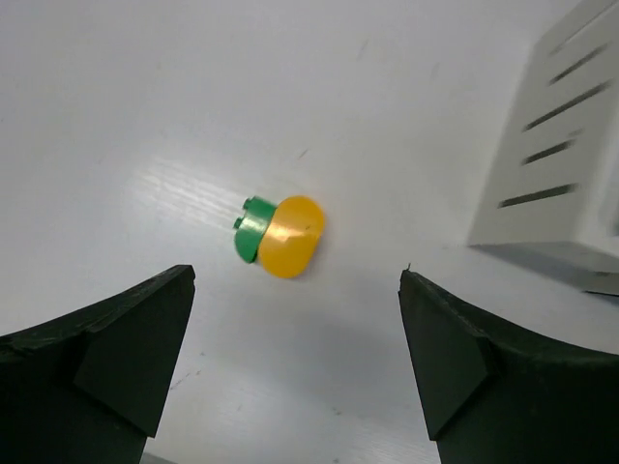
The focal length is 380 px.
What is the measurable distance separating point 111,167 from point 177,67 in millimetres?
101

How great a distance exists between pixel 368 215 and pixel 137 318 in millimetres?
239

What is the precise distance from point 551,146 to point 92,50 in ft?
1.18

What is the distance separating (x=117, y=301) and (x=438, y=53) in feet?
1.08

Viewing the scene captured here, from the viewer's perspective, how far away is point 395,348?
12.37 inches

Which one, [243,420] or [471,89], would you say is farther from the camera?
[471,89]

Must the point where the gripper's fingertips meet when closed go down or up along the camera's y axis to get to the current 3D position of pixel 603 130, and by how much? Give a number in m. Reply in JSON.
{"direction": "up", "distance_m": 0.072}

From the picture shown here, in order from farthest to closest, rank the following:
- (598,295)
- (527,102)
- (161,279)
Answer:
1. (598,295)
2. (527,102)
3. (161,279)

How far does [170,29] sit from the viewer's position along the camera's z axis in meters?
0.32

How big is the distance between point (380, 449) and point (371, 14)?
0.37 meters

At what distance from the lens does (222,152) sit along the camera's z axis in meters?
0.32

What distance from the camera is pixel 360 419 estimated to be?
0.31m

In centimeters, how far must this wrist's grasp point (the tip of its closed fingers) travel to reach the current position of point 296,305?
16.8

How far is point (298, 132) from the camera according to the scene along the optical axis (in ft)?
1.05

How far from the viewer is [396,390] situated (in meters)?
0.31

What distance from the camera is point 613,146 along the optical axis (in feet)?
0.65

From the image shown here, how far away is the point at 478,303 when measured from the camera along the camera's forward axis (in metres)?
0.32

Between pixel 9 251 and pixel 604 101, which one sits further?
pixel 9 251

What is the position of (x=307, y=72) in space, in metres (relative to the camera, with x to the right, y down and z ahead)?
(-0.002, -0.139, 0.323)

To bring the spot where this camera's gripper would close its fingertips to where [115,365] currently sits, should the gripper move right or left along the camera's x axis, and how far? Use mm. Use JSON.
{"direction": "left", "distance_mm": 41}

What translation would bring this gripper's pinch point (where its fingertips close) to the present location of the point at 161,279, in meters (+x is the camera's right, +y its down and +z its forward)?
(-0.044, -0.002, -0.021)

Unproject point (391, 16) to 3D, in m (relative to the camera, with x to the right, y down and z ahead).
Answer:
(0.071, -0.191, 0.329)

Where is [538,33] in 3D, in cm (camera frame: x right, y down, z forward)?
(20.4, -18.0, 33.4)

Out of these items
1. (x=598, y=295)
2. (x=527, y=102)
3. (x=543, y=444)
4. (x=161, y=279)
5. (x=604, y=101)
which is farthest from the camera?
(x=598, y=295)

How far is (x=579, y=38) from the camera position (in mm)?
259

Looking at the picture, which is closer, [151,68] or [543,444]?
[543,444]

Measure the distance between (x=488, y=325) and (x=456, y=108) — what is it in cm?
28.4
